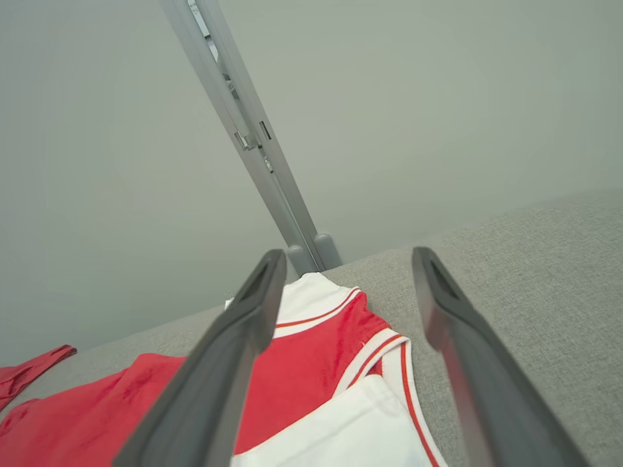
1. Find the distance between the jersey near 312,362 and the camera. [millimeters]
258 mm from the camera.
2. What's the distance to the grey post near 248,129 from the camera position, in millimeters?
The depth is 544 mm.
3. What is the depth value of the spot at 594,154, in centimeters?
It's about 57.5 cm away.
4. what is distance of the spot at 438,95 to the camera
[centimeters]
The camera is 52.1 cm from the spot at 438,95.
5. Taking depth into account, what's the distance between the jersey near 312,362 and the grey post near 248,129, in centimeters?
41.4 cm or so.
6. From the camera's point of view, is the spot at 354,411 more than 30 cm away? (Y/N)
N
